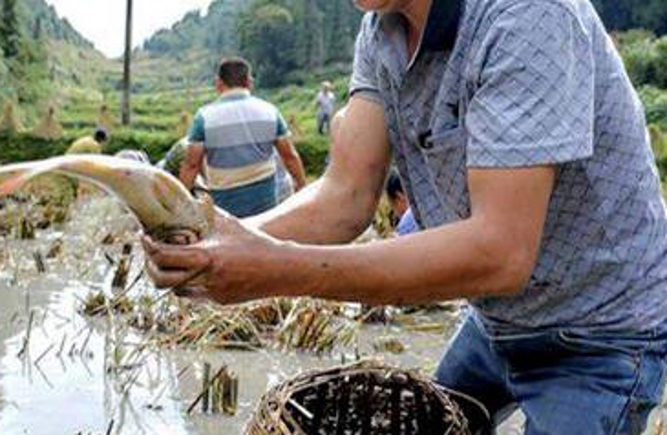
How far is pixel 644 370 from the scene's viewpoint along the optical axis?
1.80 meters

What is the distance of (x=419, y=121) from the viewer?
188 cm

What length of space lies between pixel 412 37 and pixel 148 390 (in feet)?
8.62

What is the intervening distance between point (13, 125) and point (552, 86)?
17626 mm

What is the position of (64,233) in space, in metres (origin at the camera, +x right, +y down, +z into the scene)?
(-2.72, 0.15, 8.89)

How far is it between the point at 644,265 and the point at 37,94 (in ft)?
144

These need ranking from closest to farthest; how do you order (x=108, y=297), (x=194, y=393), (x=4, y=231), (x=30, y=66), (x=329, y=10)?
(x=194, y=393), (x=108, y=297), (x=4, y=231), (x=30, y=66), (x=329, y=10)

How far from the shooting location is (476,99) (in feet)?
5.10

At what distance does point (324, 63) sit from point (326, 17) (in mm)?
3488

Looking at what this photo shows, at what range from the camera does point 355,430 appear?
8.74 feet

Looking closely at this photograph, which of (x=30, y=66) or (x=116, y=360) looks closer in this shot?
(x=116, y=360)

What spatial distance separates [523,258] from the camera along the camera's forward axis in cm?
150

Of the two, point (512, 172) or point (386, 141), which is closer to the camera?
point (512, 172)

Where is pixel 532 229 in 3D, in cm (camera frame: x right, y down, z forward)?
(34, 2, 151)

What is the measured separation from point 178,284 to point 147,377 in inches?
109

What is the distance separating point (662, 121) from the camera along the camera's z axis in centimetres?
2725

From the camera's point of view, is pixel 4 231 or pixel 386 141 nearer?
pixel 386 141

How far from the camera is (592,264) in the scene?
5.73 feet

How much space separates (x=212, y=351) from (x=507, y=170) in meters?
3.35

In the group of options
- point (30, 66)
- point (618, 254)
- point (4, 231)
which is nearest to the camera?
point (618, 254)

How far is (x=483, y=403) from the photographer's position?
90.9 inches

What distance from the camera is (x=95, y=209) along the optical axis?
33.7 feet

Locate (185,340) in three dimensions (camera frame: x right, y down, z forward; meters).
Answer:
(-0.77, 0.63, 4.59)
